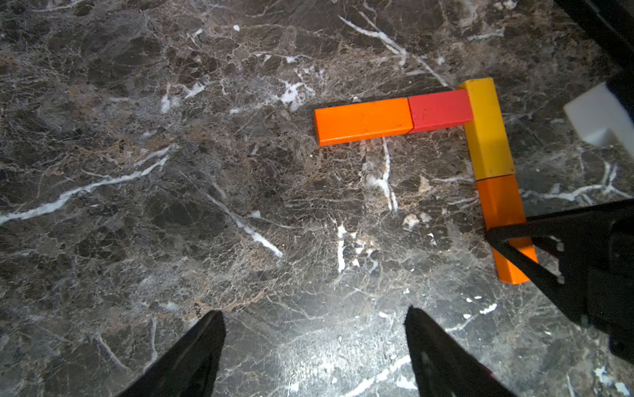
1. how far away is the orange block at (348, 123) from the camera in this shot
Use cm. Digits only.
20.2
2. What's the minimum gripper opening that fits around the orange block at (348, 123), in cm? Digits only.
3.2
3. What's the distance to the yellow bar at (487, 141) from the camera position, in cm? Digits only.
20.9
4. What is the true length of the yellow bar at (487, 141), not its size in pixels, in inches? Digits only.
3.6
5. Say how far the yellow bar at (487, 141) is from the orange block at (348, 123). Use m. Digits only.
0.133
